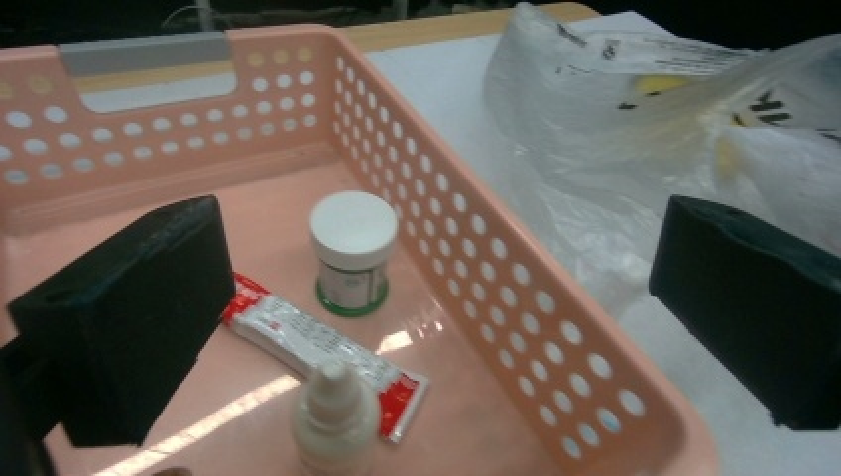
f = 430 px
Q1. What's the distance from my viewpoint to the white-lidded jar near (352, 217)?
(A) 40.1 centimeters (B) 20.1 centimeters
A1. (B) 20.1 centimeters

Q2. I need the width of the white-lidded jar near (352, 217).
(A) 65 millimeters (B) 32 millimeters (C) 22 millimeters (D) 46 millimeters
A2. (B) 32 millimeters

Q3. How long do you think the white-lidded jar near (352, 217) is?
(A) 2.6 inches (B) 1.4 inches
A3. (A) 2.6 inches

